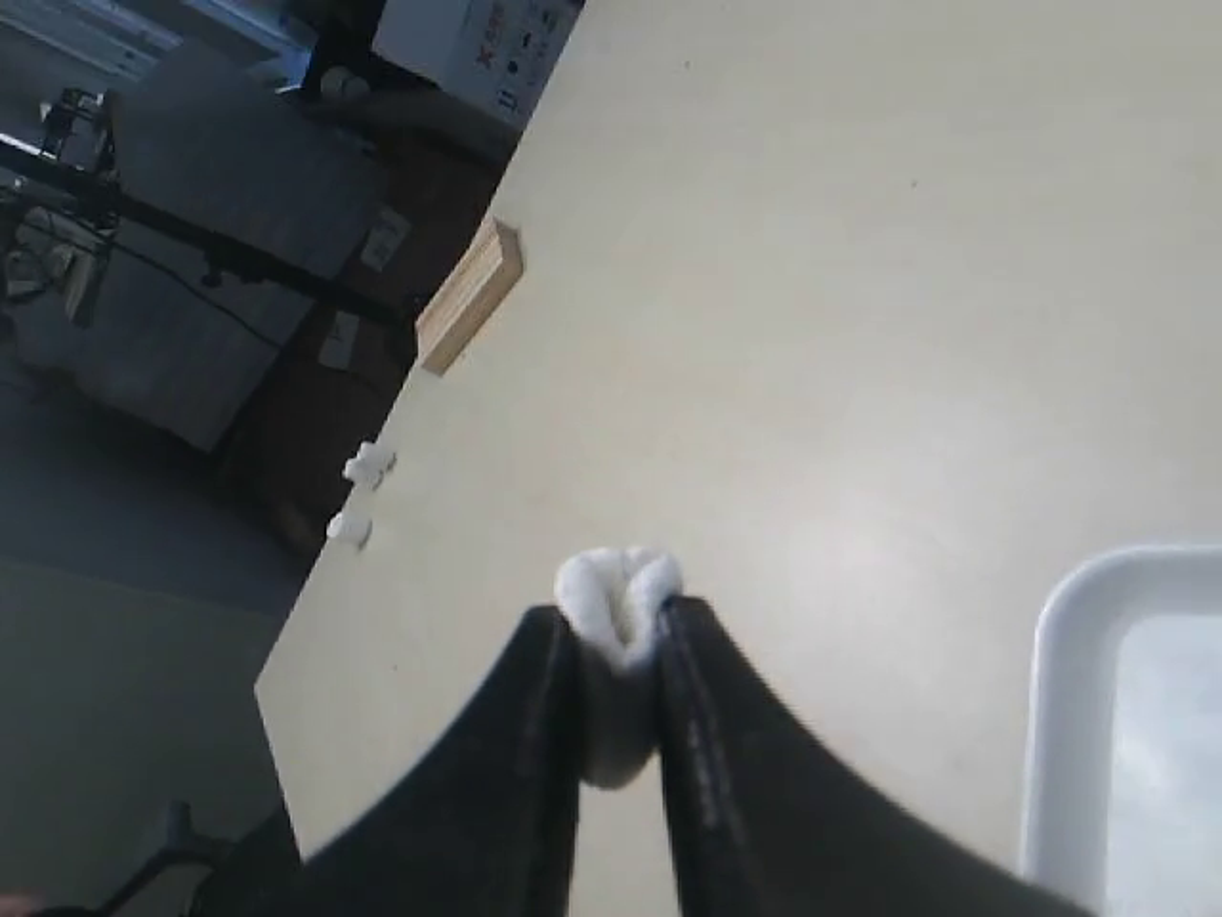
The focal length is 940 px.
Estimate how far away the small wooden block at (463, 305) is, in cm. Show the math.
Real size ≈ 11.9 cm
Edge pixels: (423, 365), (513, 232)
Size in the image = √((513 − 423)² + (365 − 232)²) = 161 px
Distance from the camera = focal length × real size / size in the image = 940 × 11.9 / 161 = 69.5 cm
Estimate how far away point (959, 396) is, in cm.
32.8
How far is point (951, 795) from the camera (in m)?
0.280
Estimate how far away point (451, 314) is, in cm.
68.3
